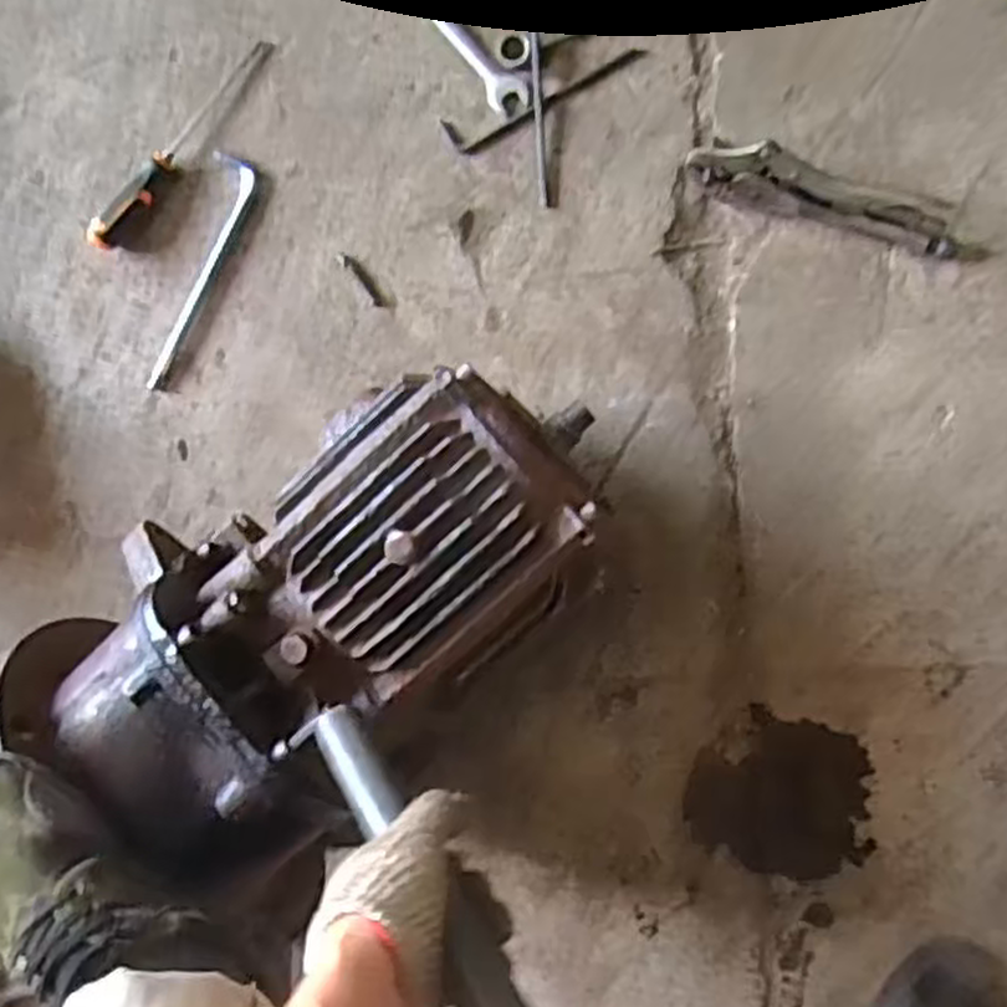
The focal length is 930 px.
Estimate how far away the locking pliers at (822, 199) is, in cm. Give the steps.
Edge pixels: (685, 162), (955, 240)
Real size across the line of sight ≈ 22.6 cm
Size in pixels = √((955 - 685)² + (240 - 162)²) = 281 px
Depth = focal length · real size / size in pixels = 930 · 22.6 / 281 = 74.8 cm
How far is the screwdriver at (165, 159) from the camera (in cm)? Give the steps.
Edge pixels: (274, 44), (91, 245)
Real size across the line of sight ≈ 24.9 cm
Size in pixels = √((274 - 91)² + (245 - 44)²) = 272 px
Depth = focal length · real size / size in pixels = 930 · 24.9 / 272 = 85.1 cm
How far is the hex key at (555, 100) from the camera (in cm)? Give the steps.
Edge pixels: (442, 129), (647, 52)
Real size across the line of sight ≈ 18.9 cm
Size in pixels = √((647 - 442)² + (129 - 52)²) = 219 px
Depth = focal length · real size / size in pixels = 930 · 18.9 / 219 = 80.3 cm
